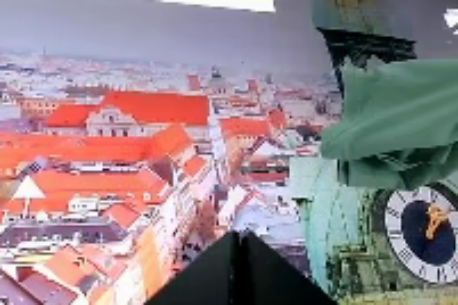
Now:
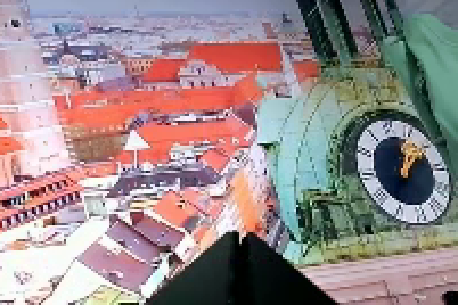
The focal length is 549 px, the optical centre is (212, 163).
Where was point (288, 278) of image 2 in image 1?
on the gripper
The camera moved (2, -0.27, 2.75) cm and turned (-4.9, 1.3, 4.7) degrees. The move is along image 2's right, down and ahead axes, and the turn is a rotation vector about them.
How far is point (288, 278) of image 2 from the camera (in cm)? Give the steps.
In image 1: it moves with the camera, so can't triangulate
Estimated depth ≈ 13.6 cm
